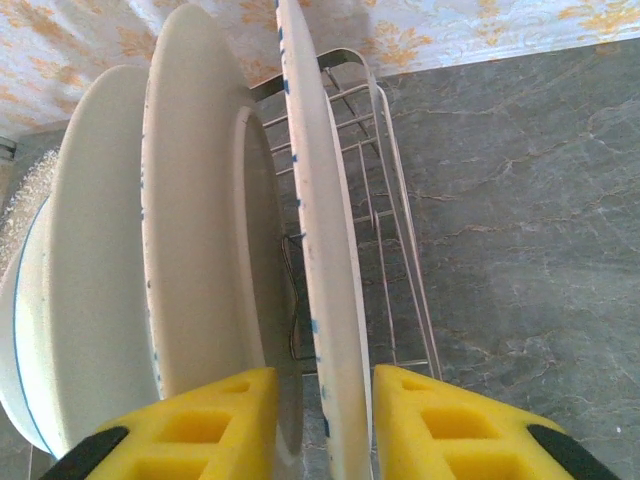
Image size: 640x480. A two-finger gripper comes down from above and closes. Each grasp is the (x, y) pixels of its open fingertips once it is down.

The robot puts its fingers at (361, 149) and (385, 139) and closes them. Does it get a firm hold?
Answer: No

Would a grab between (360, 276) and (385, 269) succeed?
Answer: No

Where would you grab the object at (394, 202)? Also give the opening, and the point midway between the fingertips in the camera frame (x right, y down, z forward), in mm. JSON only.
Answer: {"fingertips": [[396, 261], [428, 255]], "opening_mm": 25, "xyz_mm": [67, 17, 296]}

